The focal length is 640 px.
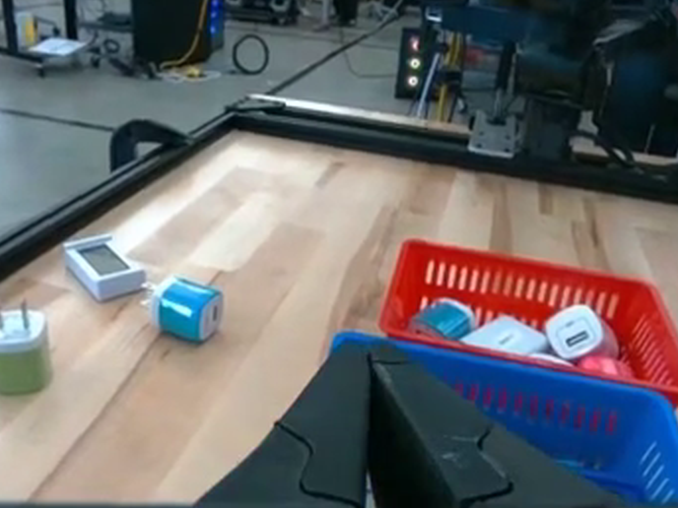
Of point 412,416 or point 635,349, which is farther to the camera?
point 635,349

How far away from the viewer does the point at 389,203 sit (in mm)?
611

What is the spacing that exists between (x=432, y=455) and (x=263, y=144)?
0.684 m

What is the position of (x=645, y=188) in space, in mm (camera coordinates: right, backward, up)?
(324, -691, 70)

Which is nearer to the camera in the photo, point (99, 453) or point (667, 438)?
point (667, 438)

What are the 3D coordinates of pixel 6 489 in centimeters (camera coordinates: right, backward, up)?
(-14.8, -27.5, -10.5)

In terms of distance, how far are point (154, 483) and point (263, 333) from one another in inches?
5.20

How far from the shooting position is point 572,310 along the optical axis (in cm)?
37.4

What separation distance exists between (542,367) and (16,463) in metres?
0.251

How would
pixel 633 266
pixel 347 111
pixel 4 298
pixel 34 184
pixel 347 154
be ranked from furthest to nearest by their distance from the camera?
pixel 34 184 → pixel 347 111 → pixel 347 154 → pixel 633 266 → pixel 4 298

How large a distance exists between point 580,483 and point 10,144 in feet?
10.755

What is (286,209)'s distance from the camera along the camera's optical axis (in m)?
0.577

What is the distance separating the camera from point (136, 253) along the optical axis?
477 millimetres

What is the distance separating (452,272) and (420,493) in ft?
1.122

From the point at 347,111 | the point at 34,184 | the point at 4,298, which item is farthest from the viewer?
the point at 34,184

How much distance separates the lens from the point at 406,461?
7.6 centimetres

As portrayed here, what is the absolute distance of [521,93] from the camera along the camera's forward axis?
699mm

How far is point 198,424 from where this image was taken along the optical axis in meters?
0.325

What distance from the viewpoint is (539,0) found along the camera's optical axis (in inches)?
19.85

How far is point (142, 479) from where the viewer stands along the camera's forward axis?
0.290 metres

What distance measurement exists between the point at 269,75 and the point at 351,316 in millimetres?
4077

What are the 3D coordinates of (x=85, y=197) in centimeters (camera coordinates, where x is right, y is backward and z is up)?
(-21.1, -51.9, 4.7)

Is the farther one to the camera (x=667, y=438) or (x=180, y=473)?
(x=180, y=473)
